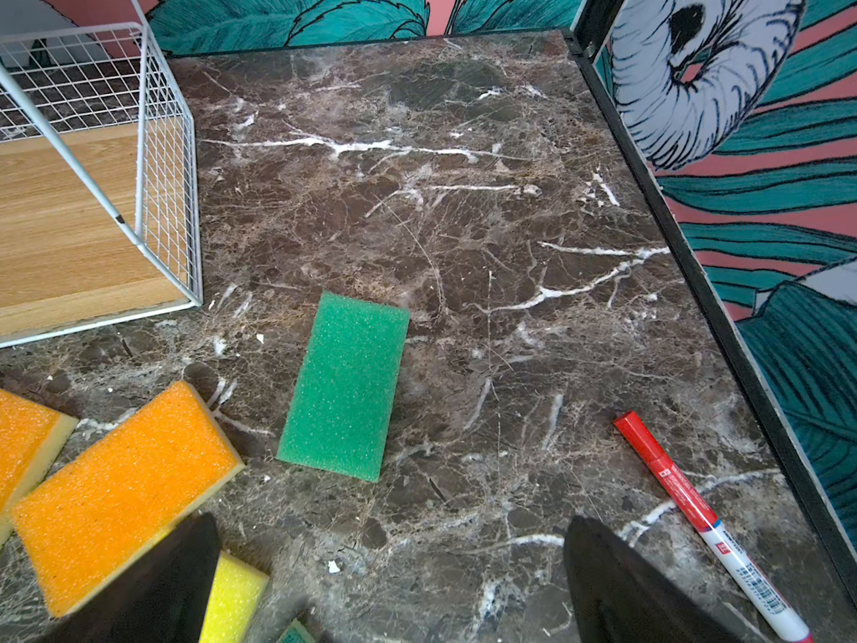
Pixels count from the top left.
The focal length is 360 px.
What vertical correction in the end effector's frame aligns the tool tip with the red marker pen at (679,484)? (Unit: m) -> 0.102 meters down
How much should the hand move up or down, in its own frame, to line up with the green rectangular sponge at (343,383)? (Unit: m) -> 0.055 meters down
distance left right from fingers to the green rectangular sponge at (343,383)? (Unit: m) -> 0.028 meters to the left
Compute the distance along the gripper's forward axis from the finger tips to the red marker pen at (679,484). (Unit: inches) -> approx. 4.2 inches
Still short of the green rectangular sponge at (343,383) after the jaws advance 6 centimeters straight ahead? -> yes
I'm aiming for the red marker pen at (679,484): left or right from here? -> right
